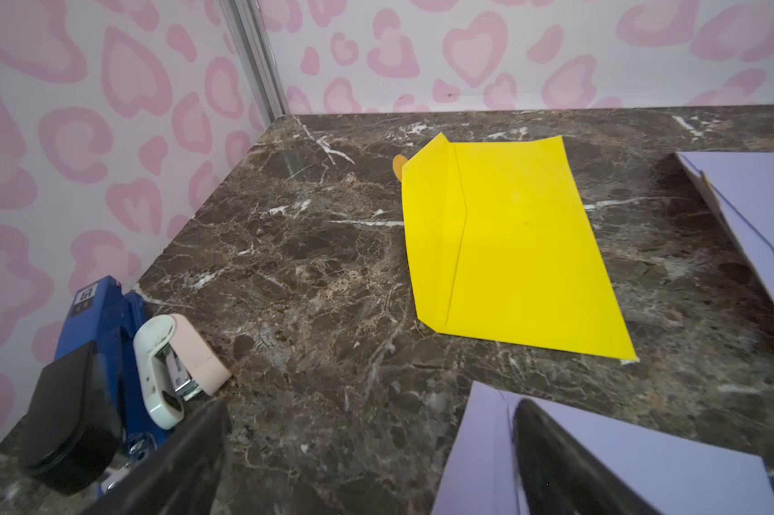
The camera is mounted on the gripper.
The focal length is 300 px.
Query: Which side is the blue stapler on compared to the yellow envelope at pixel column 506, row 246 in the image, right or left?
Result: left
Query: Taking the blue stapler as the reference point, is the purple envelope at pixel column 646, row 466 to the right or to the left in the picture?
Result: right
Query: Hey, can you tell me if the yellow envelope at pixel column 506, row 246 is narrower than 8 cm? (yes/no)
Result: no
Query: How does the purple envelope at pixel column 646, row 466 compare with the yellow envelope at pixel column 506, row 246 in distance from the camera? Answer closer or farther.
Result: closer
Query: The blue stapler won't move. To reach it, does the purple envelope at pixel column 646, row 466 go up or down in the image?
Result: up
